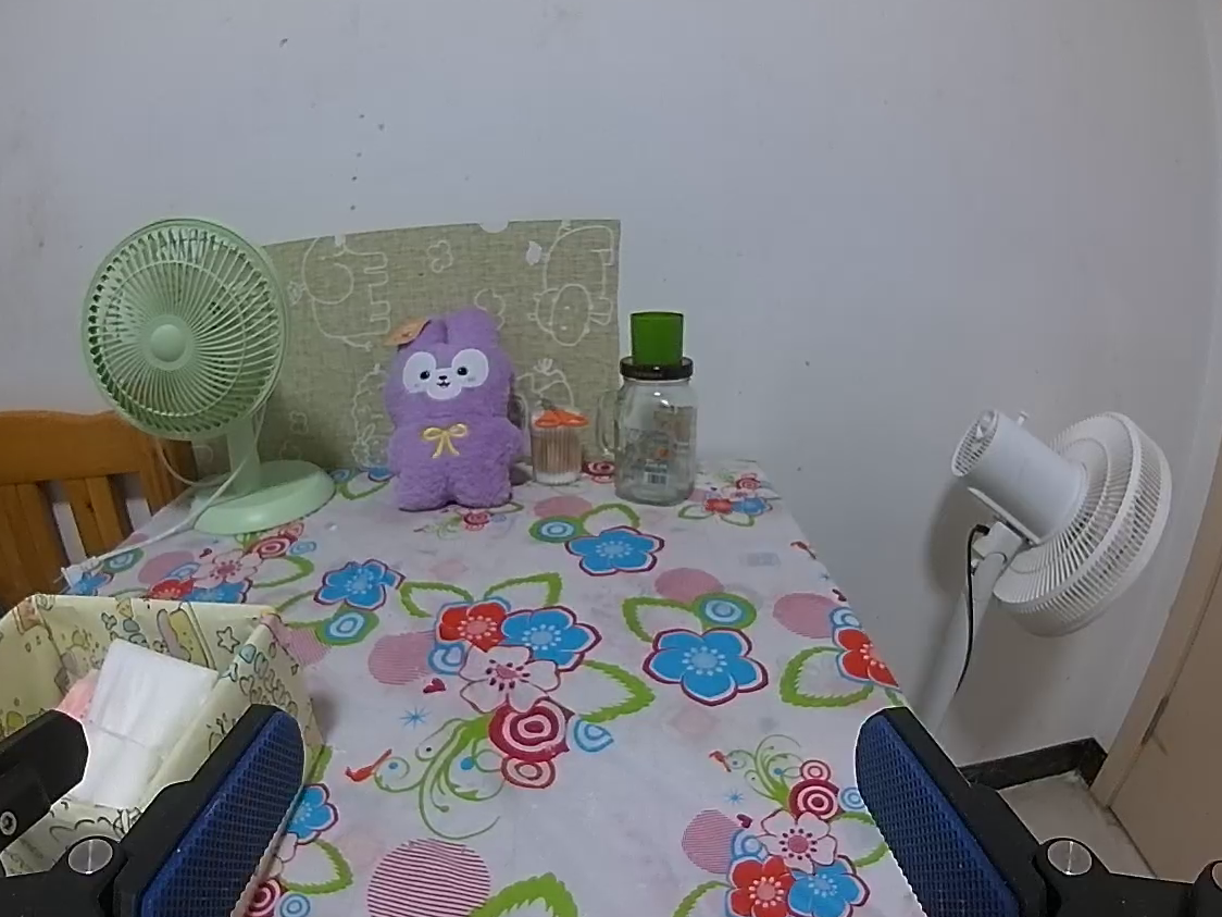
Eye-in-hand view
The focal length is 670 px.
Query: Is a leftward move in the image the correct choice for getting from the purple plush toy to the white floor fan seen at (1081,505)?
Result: No.
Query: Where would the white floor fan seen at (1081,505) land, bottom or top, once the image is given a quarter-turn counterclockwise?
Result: Top.
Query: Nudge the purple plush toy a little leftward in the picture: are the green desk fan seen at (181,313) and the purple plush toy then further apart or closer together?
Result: Closer together.
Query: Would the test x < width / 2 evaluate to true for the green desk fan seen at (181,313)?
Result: Yes.
